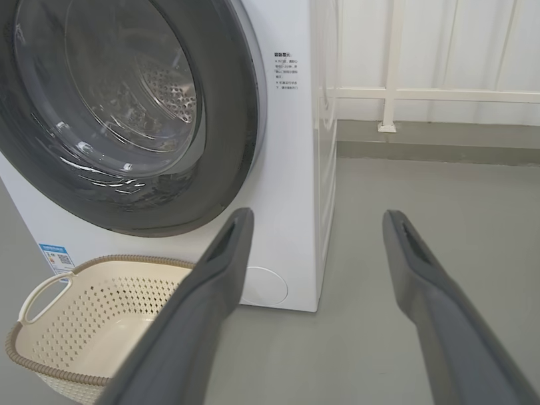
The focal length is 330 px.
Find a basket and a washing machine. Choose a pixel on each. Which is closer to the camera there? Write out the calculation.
Basket: pixel (70, 344), depth ≈ 53.1 cm
Washing machine: pixel (138, 39), depth ≈ 42.0 cm
Comparison: 42.0 < 53.1
Closer: washing machine
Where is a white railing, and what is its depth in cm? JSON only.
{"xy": [460, 94], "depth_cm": 113.9}
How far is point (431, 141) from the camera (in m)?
1.145
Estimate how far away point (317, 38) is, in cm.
40.9
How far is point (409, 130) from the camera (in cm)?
122.2
